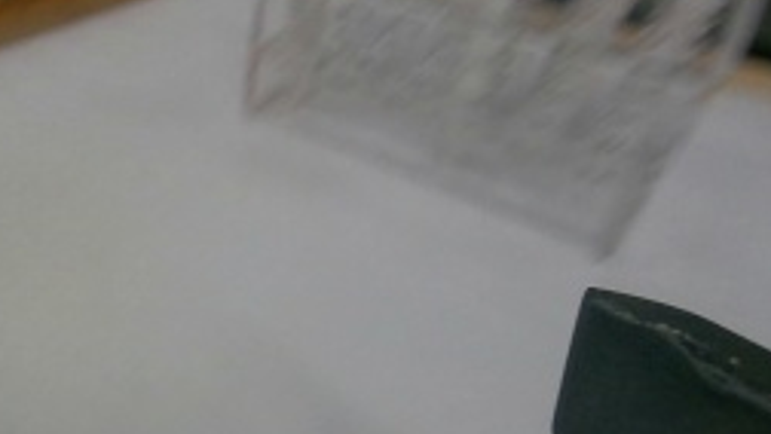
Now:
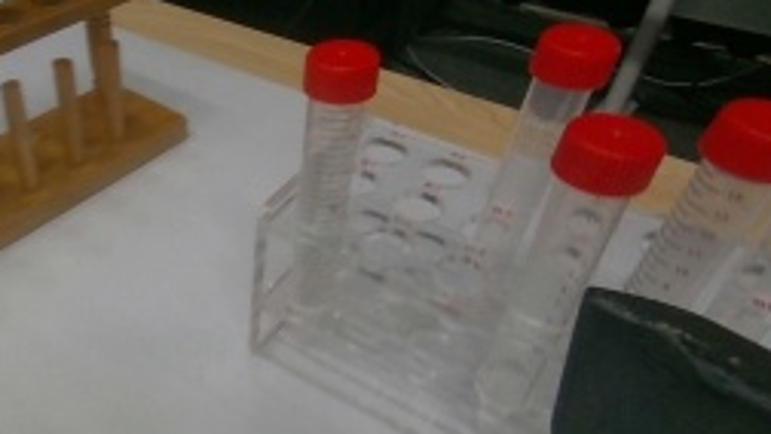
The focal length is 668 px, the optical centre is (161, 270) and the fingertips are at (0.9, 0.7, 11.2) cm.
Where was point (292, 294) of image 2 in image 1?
[291, 49]
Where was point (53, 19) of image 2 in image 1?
out of view
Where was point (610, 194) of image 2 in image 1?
out of view
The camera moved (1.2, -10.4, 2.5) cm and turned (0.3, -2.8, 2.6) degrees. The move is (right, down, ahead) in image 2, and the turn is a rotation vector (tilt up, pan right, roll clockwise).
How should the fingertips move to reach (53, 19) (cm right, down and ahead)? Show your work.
In image 1: out of view, so can't triangulate
Depth: about 32.4 cm
Right of the camera = (x - centre x) * depth / focal length = (53 - 161) * 32.4 / 668 = -5.2 cm
Down from the camera = (y - centre y) * depth / focal length = (19 - 270) * 32.4 / 668 = -12.2 cm
Offset = (right, down, depth) - fingertips = (-5.2, -12.2, 32.4) - (0.9, 0.7, 11.2) = (-6.1, -12.9, 21.2) cm
Between the fingers? no
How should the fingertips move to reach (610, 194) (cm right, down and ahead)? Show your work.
In image 1: out of view, so can't triangulate
Depth: about 15.3 cm
Right of the camera = (x - centre x) * depth / focal length = (610 - 161) * 15.3 / 668 = 10.3 cm
Down from the camera = (y - centre y) * depth / focal length = (194 - 270) * 15.3 / 668 = -1.7 cm
Offset = (right, down, depth) - fingertips = (10.3, -1.7, 15.3) - (0.9, 0.7, 11.2) = (9.4, -2.4, 4.1) cm
Between the fingers? no
